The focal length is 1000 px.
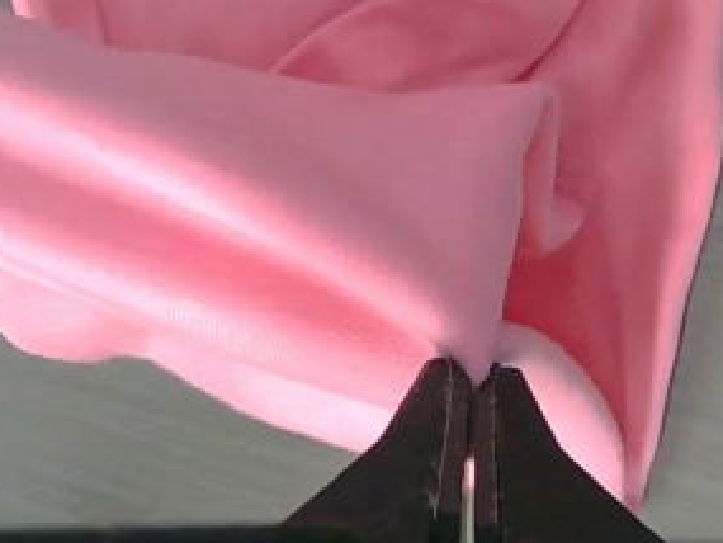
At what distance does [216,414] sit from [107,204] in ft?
0.73

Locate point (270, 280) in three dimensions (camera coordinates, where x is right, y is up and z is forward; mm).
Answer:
(-14, -1, 160)

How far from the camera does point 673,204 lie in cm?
22.9

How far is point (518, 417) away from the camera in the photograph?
11.2 centimetres

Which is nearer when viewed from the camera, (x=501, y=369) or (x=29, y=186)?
(x=501, y=369)

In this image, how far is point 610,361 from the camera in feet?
0.86

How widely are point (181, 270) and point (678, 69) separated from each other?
116mm

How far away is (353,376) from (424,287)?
0.86 inches

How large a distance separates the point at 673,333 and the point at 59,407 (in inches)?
11.48

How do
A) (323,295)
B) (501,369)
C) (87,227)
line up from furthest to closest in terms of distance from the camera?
(87,227) → (323,295) → (501,369)

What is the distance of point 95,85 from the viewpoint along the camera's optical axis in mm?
170

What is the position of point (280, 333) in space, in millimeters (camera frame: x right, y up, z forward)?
(-12, -10, 159)

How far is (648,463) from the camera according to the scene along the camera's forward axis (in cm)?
27.4

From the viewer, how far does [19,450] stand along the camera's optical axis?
487 millimetres

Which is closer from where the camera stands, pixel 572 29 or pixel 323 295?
pixel 323 295

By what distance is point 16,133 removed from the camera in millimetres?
180

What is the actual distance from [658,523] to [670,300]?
0.08m

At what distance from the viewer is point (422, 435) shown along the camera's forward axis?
10.7 cm

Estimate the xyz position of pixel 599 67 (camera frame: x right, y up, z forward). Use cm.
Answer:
(5.4, 4.6, 22.1)

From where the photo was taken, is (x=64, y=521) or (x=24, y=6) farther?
(x=64, y=521)

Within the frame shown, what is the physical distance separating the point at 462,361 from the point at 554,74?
113 mm

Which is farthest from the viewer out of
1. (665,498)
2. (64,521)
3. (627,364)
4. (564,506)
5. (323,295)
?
(64,521)

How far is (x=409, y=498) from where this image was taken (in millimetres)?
90
